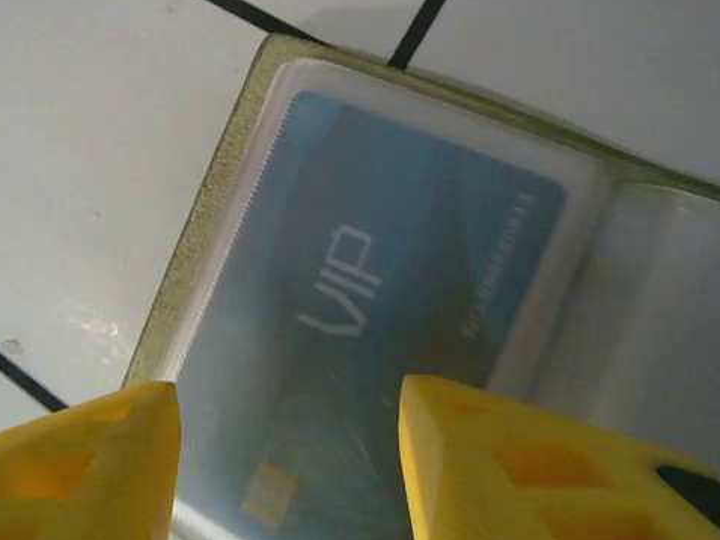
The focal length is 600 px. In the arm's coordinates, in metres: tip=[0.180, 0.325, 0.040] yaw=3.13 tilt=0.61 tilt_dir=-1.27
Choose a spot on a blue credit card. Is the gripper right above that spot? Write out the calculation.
Blue credit card: at (395, 276)
Spot straight below the gripper: (309, 385)
Error right in the image ≈ 0.017 m
Error up in the image ≈ 0.020 m
Image right, in the arm's axes = (cos(yaw), sin(yaw)) = (cos(3.13), sin(3.13)) = (-1.000, 0.012)
Image up, in the arm's axes = (-sin(yaw), cos(yaw)) = (-0.012, -1.000)
Move = error right * image right + error up * image up = 0.017 * (-1.000, 0.012) + 0.020 * (-0.012, -1.000) = (-0.017, -0.020) m
Target = tip + move = (0.180, 0.325) + (-0.017, -0.020) = (0.163, 0.305) m
Distance to move = sqrt((-0.017)^2 + (-0.020)^2) = 0.026 m
Lined up (within 0.02 m)? 0.026 >= 0.02, so no
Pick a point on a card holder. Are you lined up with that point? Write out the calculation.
Card holder: at (222, 148)
Spot straight below the gripper: (309, 385)
Error right in the image ≈ -0.019 m
Error up in the image ≈ 0.048 m
Image right, in the arm's axes = (cos(yaw), sin(yaw)) = (cos(3.13), sin(3.13)) = (-1.000, 0.012)
Image up, in the arm's axes = (-sin(yaw), cos(yaw)) = (-0.012, -1.000)
Move = error right * image right + error up * image up = -0.019 * (-1.000, 0.012) + 0.048 * (-0.012, -1.000) = (0.018, -0.048) m
Target = tip + move = (0.180, 0.325) + (0.018, -0.048) = (0.198, 0.277) m
Distance to move = sqrt(0.018^2 + (-0.048)^2) = 0.051 m
Lined up (within 0.02 m)? 0.051 >= 0.02, so no
